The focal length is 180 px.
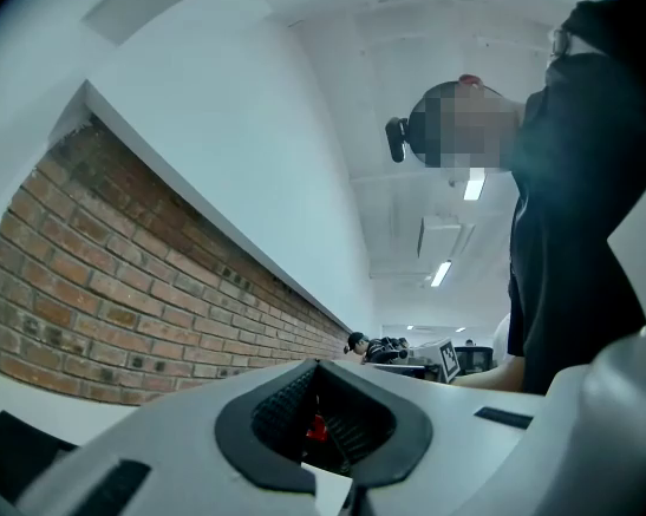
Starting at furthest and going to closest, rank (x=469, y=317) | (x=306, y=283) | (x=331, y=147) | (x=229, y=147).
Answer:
(x=469, y=317) → (x=331, y=147) → (x=306, y=283) → (x=229, y=147)

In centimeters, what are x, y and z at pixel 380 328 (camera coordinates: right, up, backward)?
(167.0, -200.5, -474.4)

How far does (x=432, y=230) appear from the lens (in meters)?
2.35

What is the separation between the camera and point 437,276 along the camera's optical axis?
347.6 centimetres

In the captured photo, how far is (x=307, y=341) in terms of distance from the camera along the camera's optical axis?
4.483 feet

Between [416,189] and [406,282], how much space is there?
8.583 ft

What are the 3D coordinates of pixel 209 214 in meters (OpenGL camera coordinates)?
(-0.381, 0.154, -0.536)

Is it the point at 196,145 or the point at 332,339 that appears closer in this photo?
the point at 196,145

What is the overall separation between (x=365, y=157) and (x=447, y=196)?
1.32m

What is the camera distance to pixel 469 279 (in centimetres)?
380.5

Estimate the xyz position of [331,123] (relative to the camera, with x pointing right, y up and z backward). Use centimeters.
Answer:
(10.0, 144.4, -168.4)

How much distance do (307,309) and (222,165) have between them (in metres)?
1.15

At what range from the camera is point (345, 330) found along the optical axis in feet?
7.54

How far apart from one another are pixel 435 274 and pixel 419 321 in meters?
1.61

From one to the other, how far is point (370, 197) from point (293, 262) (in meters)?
2.05

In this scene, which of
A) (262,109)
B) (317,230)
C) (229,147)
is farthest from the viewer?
(317,230)

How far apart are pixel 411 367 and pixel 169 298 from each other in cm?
67.8

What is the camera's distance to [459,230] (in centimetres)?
222.0

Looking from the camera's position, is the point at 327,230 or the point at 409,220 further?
the point at 409,220

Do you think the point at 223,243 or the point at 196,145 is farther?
the point at 223,243

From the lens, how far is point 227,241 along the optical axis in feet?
2.33

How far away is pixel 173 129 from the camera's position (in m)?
0.34

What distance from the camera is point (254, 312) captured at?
2.750 ft
